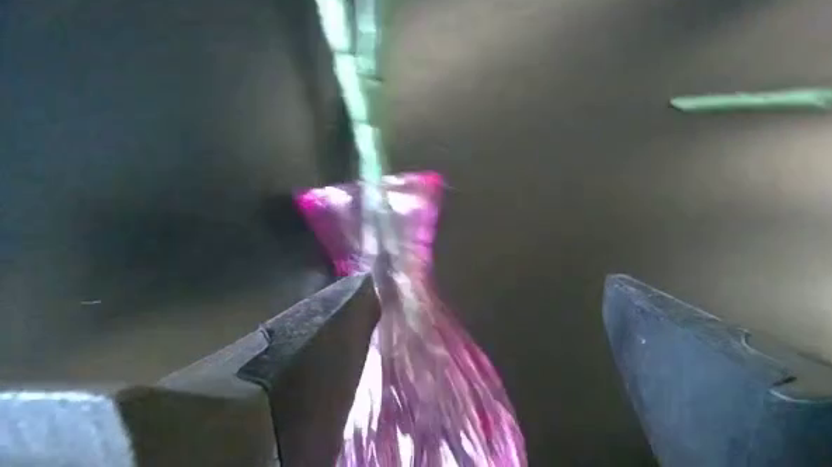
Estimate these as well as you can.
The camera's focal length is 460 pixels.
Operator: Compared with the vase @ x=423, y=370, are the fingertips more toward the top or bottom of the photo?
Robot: Top
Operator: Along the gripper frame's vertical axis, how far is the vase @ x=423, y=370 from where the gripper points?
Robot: 27 mm down
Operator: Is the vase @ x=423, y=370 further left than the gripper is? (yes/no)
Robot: Yes
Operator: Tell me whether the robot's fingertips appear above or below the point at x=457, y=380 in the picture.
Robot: Above
